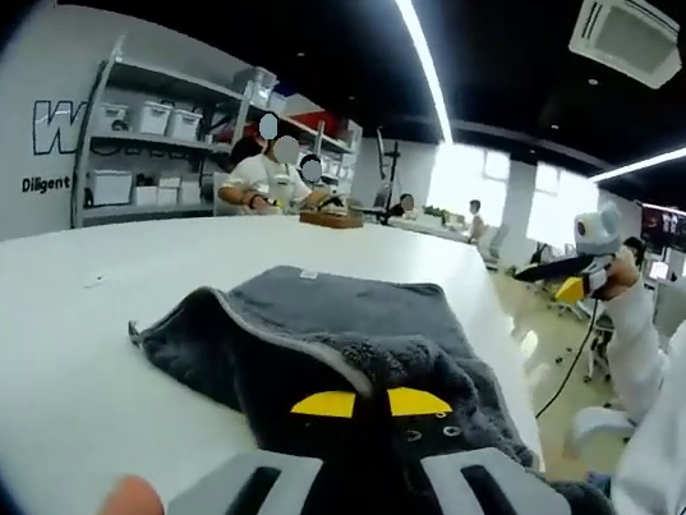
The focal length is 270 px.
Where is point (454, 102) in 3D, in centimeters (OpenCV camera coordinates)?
(184.3, -269.5, 383.2)

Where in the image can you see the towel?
(323, 332)

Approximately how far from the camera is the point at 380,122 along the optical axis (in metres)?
5.288

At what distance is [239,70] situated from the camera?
8.760 feet

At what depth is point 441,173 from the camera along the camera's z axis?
5693mm

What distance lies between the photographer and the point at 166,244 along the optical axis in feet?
1.901

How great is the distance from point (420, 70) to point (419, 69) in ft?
0.128

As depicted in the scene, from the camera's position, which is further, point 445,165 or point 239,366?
point 445,165

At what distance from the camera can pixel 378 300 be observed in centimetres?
41.8

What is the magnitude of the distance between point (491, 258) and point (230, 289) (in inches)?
149.89

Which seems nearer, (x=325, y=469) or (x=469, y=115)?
(x=325, y=469)

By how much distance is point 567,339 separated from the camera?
2247mm

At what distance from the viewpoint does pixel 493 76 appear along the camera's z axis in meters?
2.580

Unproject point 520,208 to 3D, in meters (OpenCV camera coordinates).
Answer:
(3.877, -1.118, 4.978)

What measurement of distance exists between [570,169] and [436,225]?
425.2cm

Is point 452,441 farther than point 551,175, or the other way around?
point 551,175

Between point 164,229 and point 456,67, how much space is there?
12.174 ft

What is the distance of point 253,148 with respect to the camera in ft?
6.683
